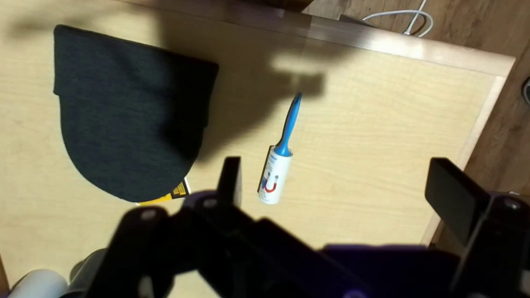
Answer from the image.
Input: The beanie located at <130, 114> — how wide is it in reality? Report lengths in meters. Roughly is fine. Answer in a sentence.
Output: The true width of the beanie located at <130, 114> is 0.18 meters.
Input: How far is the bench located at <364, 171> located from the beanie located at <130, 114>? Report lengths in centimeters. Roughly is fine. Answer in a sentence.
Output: Going straight from the bench located at <364, 171> to the beanie located at <130, 114> covers 34 centimeters.
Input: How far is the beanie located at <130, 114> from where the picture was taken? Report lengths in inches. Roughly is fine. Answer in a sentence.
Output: The beanie located at <130, 114> lies at roughly 18 inches from the camera.
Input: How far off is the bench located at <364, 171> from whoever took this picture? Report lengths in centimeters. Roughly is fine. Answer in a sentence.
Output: From the viewpoint of this photo, the bench located at <364, 171> is 51 centimeters away.
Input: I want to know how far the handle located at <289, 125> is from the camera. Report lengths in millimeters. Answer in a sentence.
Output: The range from the camera to the handle located at <289, 125> is 472 millimeters.
